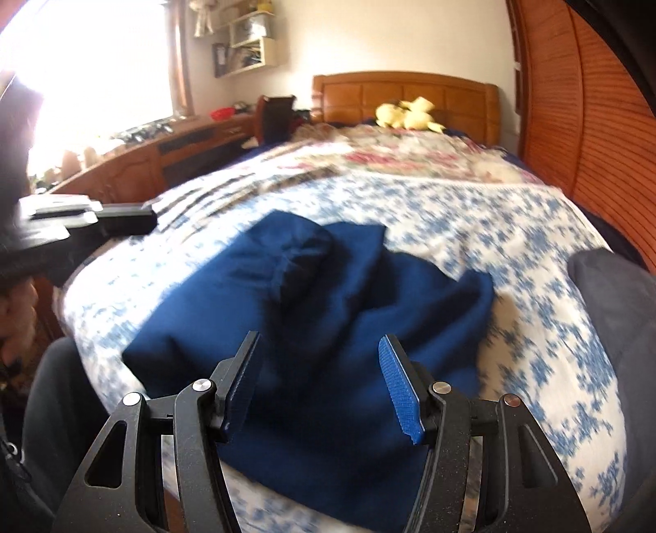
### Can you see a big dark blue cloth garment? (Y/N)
Y

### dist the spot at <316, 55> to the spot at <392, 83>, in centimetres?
approx 70 cm

